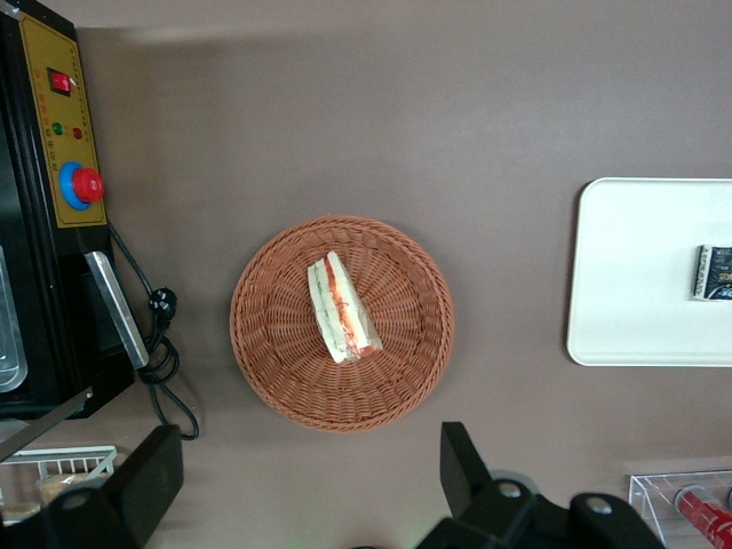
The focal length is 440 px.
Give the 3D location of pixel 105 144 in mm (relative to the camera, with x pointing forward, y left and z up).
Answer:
(595, 355, 183)

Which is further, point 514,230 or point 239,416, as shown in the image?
point 239,416

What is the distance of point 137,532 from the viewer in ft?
0.38

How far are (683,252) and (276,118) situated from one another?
1.938ft

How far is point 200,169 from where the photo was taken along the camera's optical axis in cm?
60.1

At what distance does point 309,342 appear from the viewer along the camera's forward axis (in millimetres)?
629

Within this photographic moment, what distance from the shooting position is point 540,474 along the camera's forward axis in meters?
0.68

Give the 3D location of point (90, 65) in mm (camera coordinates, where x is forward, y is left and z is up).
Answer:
(578, 365, 282)

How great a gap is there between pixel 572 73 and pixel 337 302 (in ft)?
1.40

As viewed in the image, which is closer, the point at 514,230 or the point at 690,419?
the point at 514,230

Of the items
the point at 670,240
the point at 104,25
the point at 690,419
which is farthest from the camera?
the point at 690,419

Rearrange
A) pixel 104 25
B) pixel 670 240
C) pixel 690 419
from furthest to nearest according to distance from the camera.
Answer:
pixel 690 419
pixel 670 240
pixel 104 25

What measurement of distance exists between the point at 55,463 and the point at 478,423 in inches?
25.48

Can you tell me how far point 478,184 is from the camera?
1.978 feet

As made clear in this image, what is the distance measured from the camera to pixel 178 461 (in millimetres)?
146

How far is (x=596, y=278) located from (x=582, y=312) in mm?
52

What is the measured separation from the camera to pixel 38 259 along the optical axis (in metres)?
0.49

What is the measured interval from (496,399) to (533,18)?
52.3 centimetres

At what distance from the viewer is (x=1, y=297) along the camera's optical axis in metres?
0.52

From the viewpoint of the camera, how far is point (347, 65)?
57.8 cm

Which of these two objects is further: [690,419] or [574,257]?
[690,419]

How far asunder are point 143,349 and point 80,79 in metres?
0.35

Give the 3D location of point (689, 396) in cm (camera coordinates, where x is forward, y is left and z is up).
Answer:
(65.6, -47.6, -17.2)
